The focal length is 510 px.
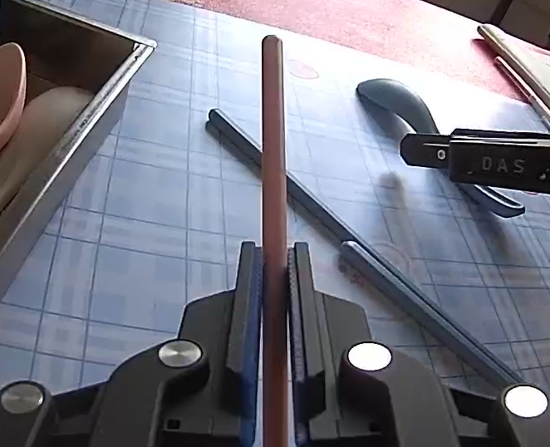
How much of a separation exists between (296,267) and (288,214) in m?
0.12

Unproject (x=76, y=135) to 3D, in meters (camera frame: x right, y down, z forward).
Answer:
(-0.069, -0.029, 0.167)

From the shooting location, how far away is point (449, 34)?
0.52 meters

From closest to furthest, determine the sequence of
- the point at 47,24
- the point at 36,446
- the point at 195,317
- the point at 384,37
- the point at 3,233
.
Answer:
the point at 36,446 → the point at 195,317 → the point at 3,233 → the point at 47,24 → the point at 384,37

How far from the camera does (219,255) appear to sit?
0.21m

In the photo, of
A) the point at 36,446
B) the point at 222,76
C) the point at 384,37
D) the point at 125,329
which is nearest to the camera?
the point at 36,446

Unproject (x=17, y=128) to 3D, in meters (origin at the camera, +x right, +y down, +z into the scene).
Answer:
(-0.107, -0.036, 0.190)

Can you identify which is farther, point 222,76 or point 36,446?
point 222,76

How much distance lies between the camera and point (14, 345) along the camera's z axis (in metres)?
0.15

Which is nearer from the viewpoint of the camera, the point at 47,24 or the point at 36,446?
the point at 36,446

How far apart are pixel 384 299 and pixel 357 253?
2.4cm

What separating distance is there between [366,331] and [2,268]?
0.11 metres

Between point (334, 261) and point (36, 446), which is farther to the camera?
point (334, 261)

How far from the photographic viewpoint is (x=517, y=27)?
4.605 ft

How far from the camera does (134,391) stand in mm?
74

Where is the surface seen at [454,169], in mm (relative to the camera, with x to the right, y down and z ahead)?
(81, -22, 219)

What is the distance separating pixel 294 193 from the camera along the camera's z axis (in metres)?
0.25

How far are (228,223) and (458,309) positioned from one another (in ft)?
0.38

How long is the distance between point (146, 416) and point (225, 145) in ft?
0.66

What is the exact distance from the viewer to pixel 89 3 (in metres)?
0.30

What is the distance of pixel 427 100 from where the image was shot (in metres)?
0.38

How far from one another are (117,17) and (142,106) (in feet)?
0.32

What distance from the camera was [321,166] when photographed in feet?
0.90
